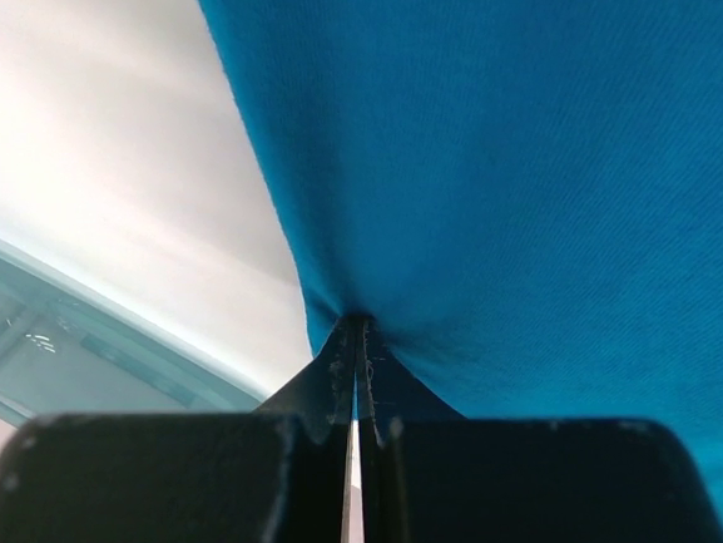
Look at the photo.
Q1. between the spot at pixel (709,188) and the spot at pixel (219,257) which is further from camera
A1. the spot at pixel (219,257)

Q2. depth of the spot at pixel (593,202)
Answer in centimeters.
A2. 8.7cm

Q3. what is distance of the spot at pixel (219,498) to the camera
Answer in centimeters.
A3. 3.1cm

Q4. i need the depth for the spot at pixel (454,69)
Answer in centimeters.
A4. 7.8cm

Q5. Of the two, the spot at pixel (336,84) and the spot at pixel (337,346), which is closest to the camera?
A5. the spot at pixel (336,84)

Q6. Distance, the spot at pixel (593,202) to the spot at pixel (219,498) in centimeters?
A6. 8.0cm

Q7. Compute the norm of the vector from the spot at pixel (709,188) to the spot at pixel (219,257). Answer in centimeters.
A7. 14.1cm

